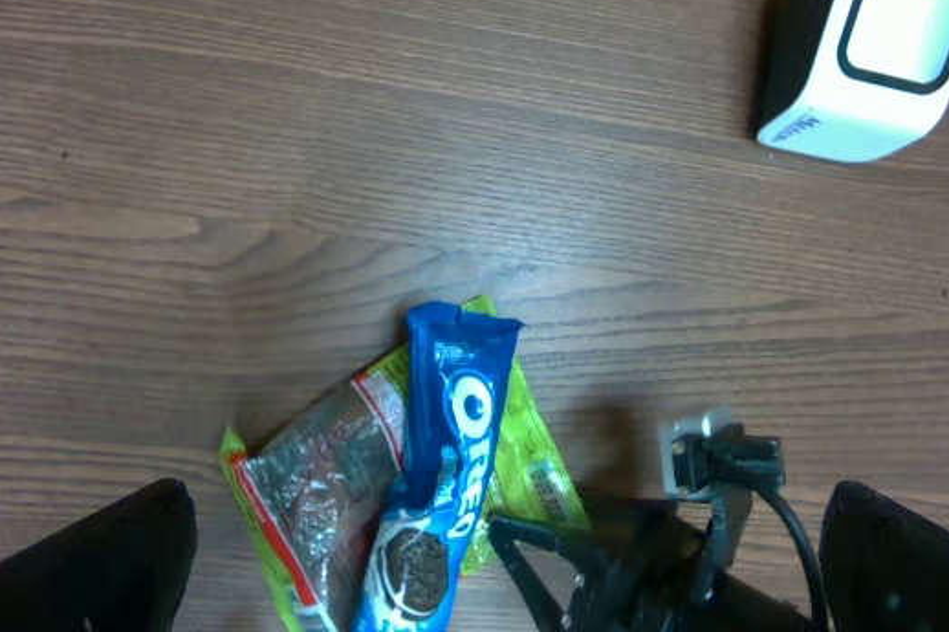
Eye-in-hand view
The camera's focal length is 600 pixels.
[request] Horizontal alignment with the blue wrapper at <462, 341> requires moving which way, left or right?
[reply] Left.
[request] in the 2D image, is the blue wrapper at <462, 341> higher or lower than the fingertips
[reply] Higher.
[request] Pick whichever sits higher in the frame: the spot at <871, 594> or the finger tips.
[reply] The finger tips.
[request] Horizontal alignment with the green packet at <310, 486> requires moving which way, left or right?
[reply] Left.
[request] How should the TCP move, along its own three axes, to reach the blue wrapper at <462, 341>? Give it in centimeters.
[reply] Left 1.7 cm, down 7.0 cm and forward 17.9 cm.
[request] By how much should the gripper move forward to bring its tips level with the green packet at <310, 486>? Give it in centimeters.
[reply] About 15.8 cm.
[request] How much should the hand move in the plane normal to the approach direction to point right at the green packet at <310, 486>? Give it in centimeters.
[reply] Left 9.5 cm and down 14.3 cm.
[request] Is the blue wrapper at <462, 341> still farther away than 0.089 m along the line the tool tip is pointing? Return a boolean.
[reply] True
